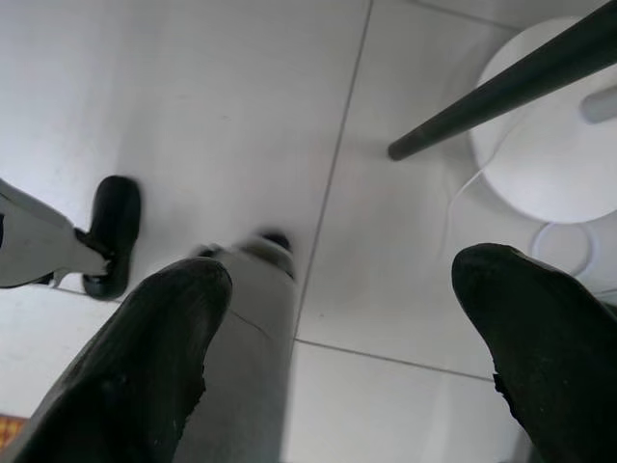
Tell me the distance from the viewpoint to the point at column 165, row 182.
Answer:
60.4 cm
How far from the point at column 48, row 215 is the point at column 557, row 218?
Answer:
69.9 cm
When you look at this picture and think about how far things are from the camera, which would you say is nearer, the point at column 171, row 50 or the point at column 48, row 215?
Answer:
the point at column 48, row 215
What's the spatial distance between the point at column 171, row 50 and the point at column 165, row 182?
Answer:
20.3 cm
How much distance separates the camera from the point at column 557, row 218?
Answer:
61.8 cm
